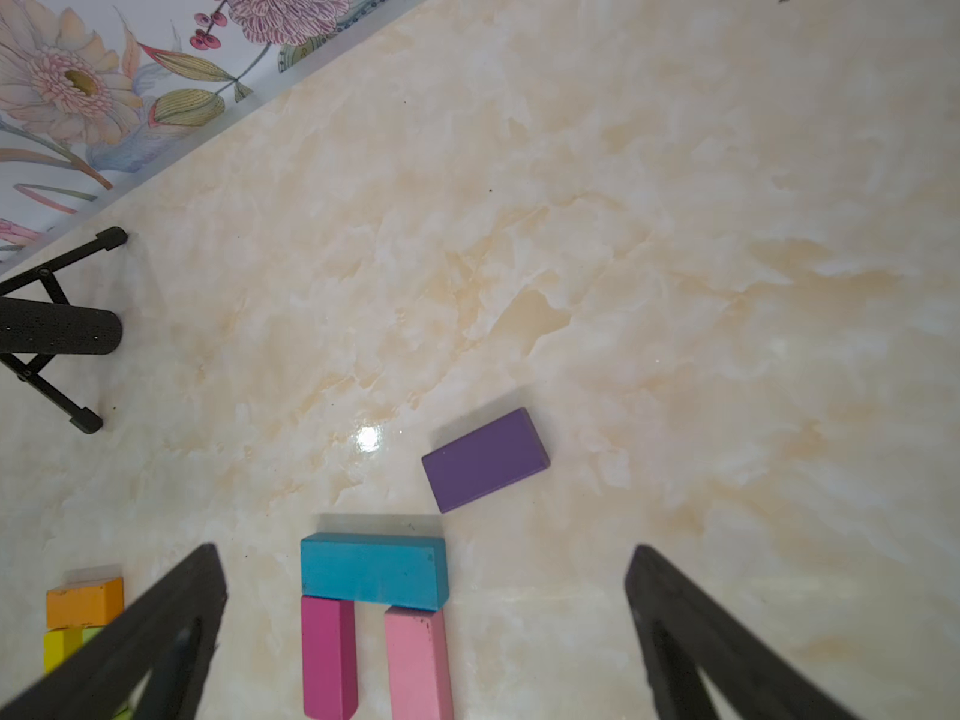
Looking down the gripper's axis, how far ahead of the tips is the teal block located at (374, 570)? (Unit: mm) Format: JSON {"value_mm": 84}
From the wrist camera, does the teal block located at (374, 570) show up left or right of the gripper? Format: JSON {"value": "left"}
